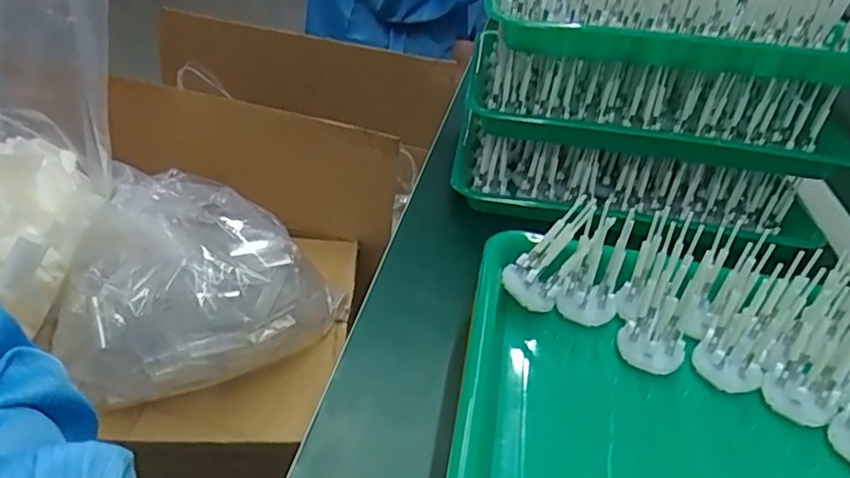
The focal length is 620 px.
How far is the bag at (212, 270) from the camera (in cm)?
62.9
